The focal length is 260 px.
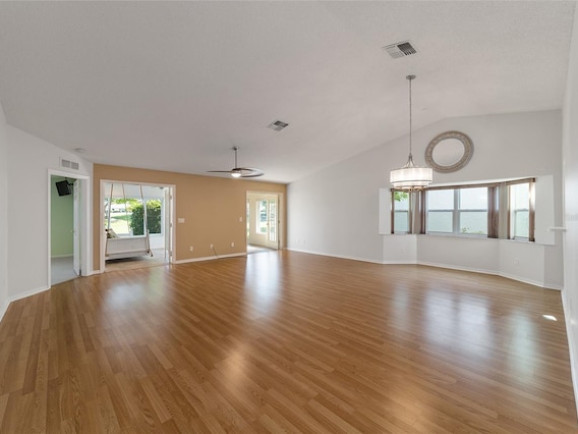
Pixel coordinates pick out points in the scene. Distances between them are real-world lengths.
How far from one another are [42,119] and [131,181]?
272cm

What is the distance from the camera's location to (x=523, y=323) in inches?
132

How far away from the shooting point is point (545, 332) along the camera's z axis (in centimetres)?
311

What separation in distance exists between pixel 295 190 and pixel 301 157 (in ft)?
8.67

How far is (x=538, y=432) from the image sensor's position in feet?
5.50

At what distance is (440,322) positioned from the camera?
3335 millimetres

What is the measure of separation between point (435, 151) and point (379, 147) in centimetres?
134

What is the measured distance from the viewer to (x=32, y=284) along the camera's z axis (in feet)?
13.6

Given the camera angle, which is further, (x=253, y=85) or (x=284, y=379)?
(x=253, y=85)

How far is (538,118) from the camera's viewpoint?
510cm

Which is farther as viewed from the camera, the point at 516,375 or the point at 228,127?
the point at 228,127

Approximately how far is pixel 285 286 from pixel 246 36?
3841 mm

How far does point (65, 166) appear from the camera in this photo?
4761mm

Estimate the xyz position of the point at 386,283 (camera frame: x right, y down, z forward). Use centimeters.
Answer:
(186, 129, 514)

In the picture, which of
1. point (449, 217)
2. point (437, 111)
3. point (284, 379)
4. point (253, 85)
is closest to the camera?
point (284, 379)

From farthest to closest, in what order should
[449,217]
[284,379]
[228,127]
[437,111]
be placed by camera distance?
[449,217]
[437,111]
[228,127]
[284,379]

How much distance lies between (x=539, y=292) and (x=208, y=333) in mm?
5452

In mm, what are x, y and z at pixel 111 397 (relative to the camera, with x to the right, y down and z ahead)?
(-1292, 1309, 1814)

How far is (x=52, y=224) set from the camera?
7.71 m

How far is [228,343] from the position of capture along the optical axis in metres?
2.65

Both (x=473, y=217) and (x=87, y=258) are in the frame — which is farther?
(x=473, y=217)

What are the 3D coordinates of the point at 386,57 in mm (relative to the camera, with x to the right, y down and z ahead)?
(1235, -2047, 3412)

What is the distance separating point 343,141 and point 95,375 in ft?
20.2
